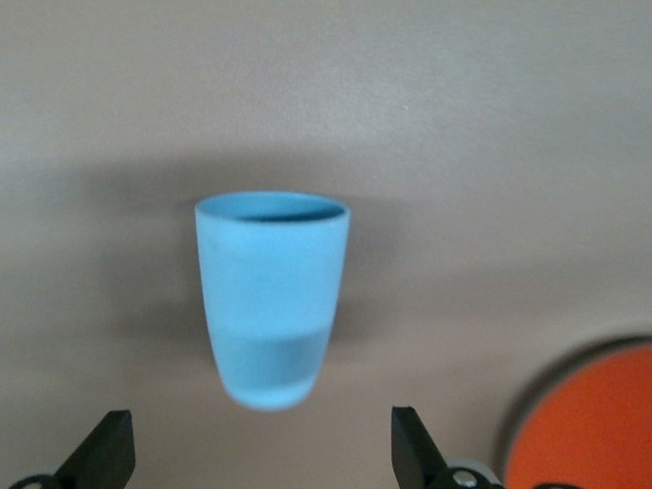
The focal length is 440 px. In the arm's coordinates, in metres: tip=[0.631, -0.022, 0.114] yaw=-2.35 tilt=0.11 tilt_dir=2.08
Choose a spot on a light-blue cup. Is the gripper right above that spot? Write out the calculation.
Light-blue cup: pixel (269, 301)
Spot straight below the gripper: (272, 349)
Offset right in the image ~ -0.001 m
Offset up in the image ~ 0.026 m
Image right, in the arm's axes = (cos(yaw), sin(yaw)) = (cos(-2.35), sin(-2.35)) = (-0.703, -0.711)
Image up, in the arm's axes = (-sin(yaw), cos(yaw)) = (0.711, -0.703)
Move = offset right * image right + offset up * image up = -0.001 * (-0.703, -0.711) + 0.026 * (0.711, -0.703) = (0.019, -0.018) m
Goal = tip + move = (0.631, -0.022) + (0.019, -0.018) = (0.650, -0.040) m
Length of the move = sqrt(0.019**2 + (-0.018)**2) = 0.026 m
Lined up (within 0.02 m)? 0.026 >= 0.02, so no
